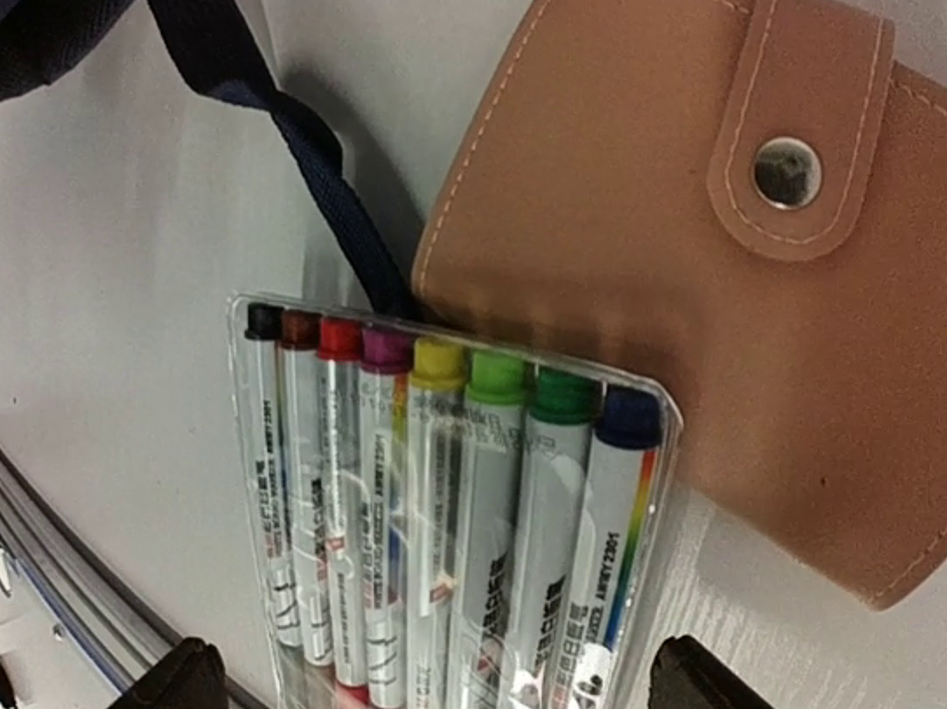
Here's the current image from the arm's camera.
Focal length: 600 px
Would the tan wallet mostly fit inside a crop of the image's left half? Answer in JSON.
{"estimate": "no"}

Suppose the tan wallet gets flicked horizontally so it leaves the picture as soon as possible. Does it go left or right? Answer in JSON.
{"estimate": "right"}

